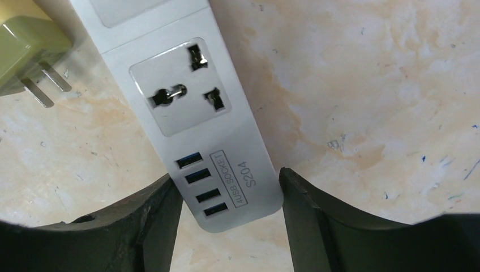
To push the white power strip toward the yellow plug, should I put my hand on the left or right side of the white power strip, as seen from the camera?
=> Right
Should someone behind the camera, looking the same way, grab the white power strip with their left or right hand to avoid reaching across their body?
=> Left
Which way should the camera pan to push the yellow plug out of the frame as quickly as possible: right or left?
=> Right
